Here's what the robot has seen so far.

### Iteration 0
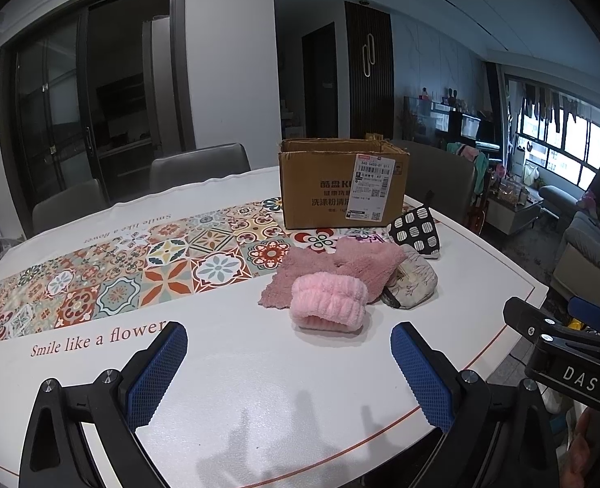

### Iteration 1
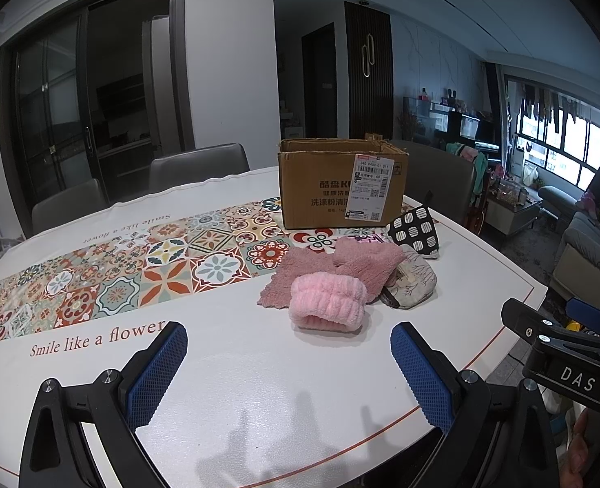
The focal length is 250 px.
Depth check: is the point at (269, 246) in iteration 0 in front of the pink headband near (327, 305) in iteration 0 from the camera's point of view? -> no
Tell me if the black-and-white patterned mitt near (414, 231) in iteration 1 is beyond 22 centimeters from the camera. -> yes

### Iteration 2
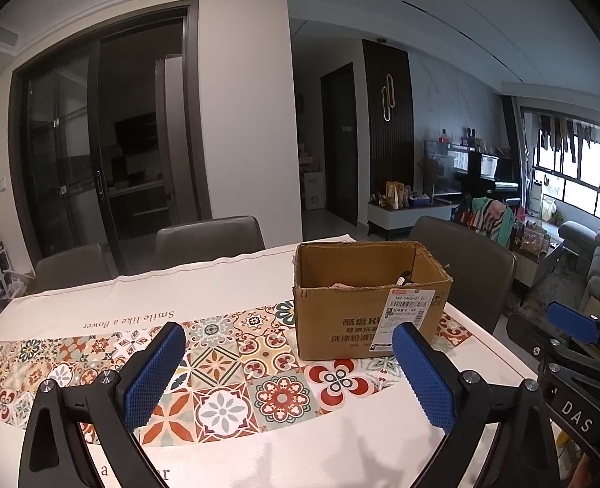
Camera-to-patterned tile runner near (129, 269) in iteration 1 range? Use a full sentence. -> The patterned tile runner near (129, 269) in iteration 1 appears at a camera distance of 37.6 centimeters.
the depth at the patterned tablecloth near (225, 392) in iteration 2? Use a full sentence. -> From the lens, the patterned tablecloth near (225, 392) in iteration 2 is about 32.3 centimeters away.
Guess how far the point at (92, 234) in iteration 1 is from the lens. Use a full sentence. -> From the lens, the point at (92, 234) in iteration 1 is about 51.7 centimeters away.
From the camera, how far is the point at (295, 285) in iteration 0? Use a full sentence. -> The z-distance from the camera to the point at (295, 285) in iteration 0 is 27.4 centimeters.
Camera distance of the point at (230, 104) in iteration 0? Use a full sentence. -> From the lens, the point at (230, 104) in iteration 0 is about 138.3 centimeters away.
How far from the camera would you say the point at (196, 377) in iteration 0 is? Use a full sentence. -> The distance between the lens and the point at (196, 377) in iteration 0 is 21.7 centimeters.
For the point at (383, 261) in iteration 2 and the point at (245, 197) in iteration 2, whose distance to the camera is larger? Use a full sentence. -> Seen from the camera, of the point at (383, 261) in iteration 2 and the point at (245, 197) in iteration 2 the further one is the point at (245, 197) in iteration 2.
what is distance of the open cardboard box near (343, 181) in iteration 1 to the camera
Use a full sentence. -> Looking through the camera, the open cardboard box near (343, 181) in iteration 1 is about 42.5 centimeters away.
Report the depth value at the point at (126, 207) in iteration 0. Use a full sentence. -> The camera is separated from the point at (126, 207) in iteration 0 by 65.6 centimeters.
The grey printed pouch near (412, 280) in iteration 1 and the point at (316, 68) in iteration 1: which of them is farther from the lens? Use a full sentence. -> Of the grey printed pouch near (412, 280) in iteration 1 and the point at (316, 68) in iteration 1, the one with the larger depth is the point at (316, 68) in iteration 1.
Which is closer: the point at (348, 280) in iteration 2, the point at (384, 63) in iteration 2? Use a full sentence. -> Looking at the point at (348, 280) in iteration 2 and the point at (384, 63) in iteration 2, the camera sits closer to the point at (348, 280) in iteration 2.
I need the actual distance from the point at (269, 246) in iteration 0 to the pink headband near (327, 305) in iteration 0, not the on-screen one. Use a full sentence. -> Measured in 3D, the distance from the point at (269, 246) in iteration 0 to the pink headband near (327, 305) in iteration 0 is 21.0 centimeters.
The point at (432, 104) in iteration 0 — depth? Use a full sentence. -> The distance between the lens and the point at (432, 104) in iteration 0 is 272.9 centimeters.
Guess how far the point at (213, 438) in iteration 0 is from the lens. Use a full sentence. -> The distance from the camera to the point at (213, 438) in iteration 0 is 16.2 centimeters.
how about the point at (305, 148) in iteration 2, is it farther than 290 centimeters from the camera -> yes
